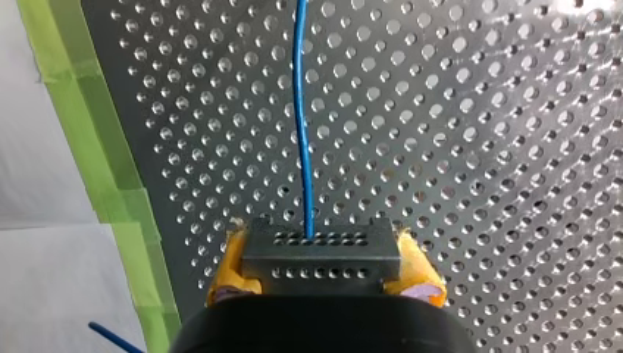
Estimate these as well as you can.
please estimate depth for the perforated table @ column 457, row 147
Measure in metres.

0.313 m

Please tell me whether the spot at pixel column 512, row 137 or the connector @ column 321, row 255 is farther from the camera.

The spot at pixel column 512, row 137

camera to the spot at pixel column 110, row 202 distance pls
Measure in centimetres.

36.7 cm

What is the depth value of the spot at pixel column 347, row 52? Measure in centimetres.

30.3 cm

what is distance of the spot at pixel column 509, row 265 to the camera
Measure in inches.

13.1 in

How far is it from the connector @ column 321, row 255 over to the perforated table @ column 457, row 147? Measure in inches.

9.0 in

